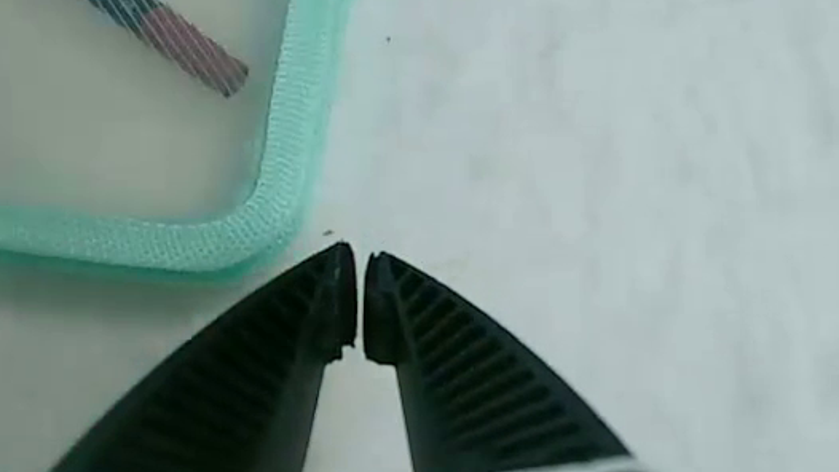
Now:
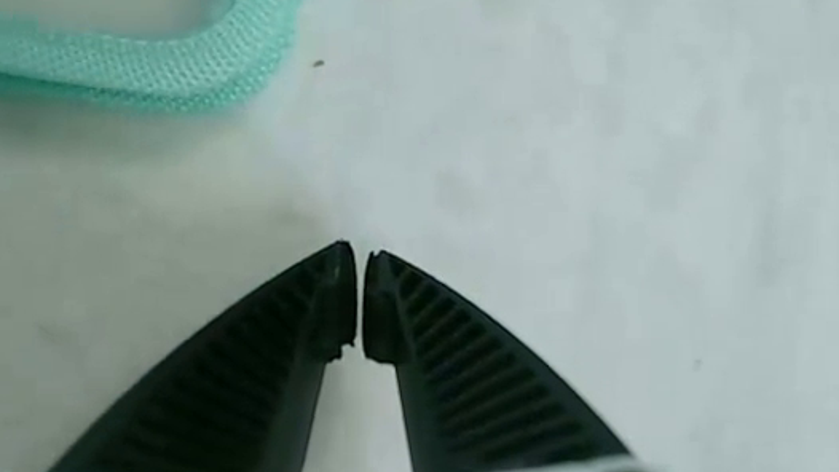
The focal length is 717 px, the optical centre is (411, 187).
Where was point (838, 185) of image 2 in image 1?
[806, 326]
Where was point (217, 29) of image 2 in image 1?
[240, 213]
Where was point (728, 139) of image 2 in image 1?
[699, 288]
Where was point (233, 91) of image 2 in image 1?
[256, 264]
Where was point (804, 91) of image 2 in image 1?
[763, 242]
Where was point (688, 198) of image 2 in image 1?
[669, 344]
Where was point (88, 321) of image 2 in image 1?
out of view
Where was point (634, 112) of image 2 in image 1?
[611, 267]
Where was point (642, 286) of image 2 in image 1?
[635, 431]
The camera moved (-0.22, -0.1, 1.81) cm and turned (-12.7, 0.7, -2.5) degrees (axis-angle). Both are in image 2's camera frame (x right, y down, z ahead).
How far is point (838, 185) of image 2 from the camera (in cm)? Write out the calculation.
Match in image 1: (806, 326)
Lens distortion: small
Corrected for the turn = (806, 326) rotated by (12.7, -0.7, 2.5) degrees = (784, 181)
Shift in x = 784 − 838 = -54 px
Pixels from centre = 784 − 411 = 373 px
Depth = (focal length × move right − pixels from centre × move ahead) ÷ shift = (717 × (-0.22) − 373 × 1.81) ÷ (-54) = (-157.74 − 675.13) ÷ (-54) = -832.87 ÷ (-54) = 15.4 cm
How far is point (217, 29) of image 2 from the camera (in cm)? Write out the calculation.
Match in image 1: (240, 213)
Lens distortion: small
Corrected for the turn = (240, 213) rotated by (12.7, -0.7, 2.5) degrees = (230, 44)
Shift in y = 44 − 29 = 15 px
Pixels from centre = 44 − 187 = -143 px
Depth = (focal length × move down − pixels from centre × move ahead) ÷ shift = (717 × (-0.1) − (-143) × 1.81) ÷ 15 = (-71.7 − (-258.83)) ÷ 15 = 187.13 ÷ 15 = 12.5 cm
